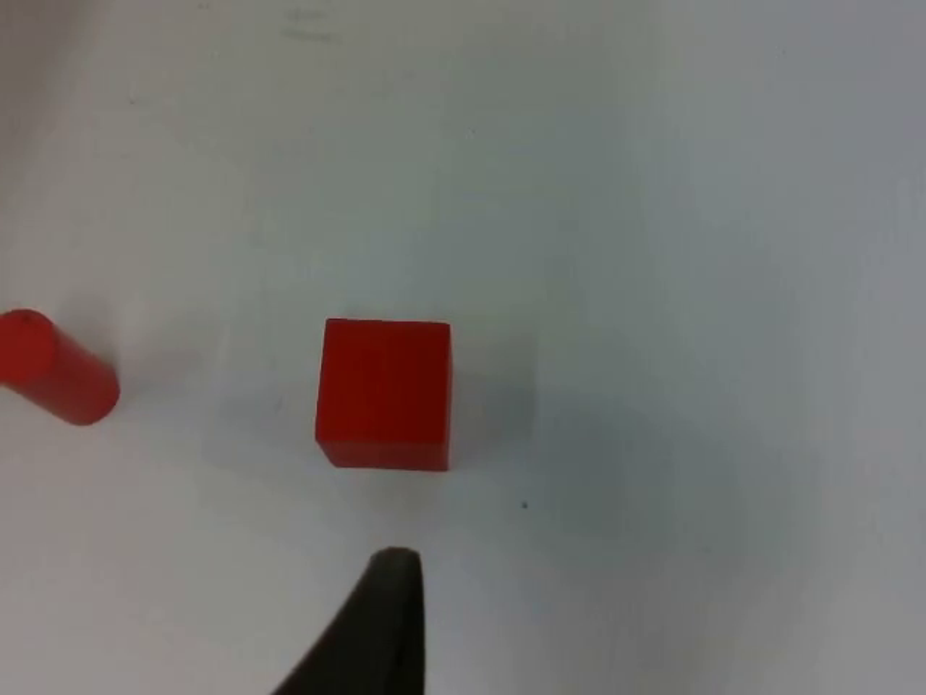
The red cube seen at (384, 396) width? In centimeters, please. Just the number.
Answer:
4.9
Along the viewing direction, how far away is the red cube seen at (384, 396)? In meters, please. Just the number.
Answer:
0.323
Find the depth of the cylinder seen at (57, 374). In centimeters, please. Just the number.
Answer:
32.6
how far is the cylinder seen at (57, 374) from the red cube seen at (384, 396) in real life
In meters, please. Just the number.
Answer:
0.120
